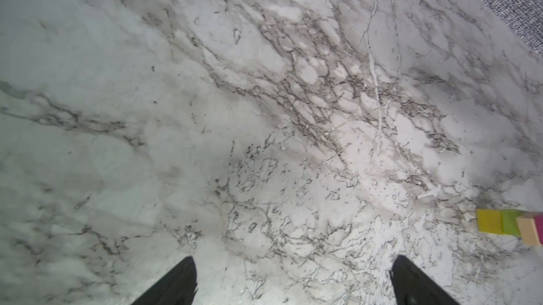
Q: Sideways distance, fingertips to the tower at pixel (525, 227)? (in millimetres) Positive means right.
A: 278
